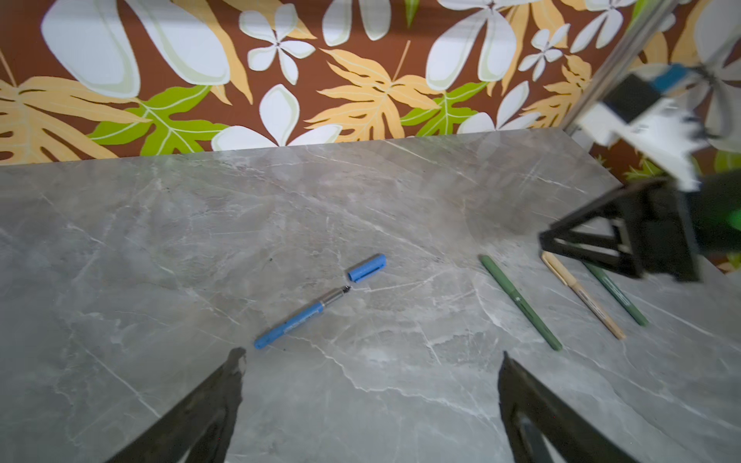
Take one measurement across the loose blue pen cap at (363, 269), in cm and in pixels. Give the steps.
Physical size ≈ 5.8 cm
Edge pixels: (348, 278), (386, 258)
Size in pixels = √((386 − 348)² + (278 − 258)²) = 43 px
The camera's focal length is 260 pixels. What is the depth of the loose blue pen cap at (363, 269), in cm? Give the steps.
Distance from the camera = focal length × physical size ÷ size in pixels = 260 × 5.8 ÷ 43 = 35.1 cm
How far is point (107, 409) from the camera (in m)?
0.24
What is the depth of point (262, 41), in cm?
35.8
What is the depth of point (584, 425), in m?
0.07
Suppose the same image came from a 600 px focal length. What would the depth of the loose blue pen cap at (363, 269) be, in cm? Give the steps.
Distance from the camera = focal length × physical size ÷ size in pixels = 600 × 5.8 ÷ 43 = 80.9 cm
